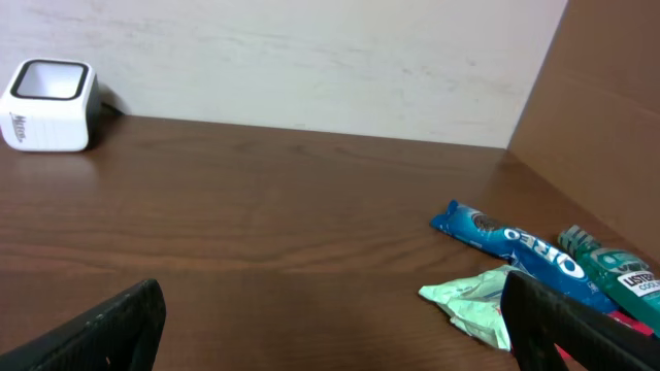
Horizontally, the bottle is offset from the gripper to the right.
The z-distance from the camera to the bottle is 35.6 centimetres.
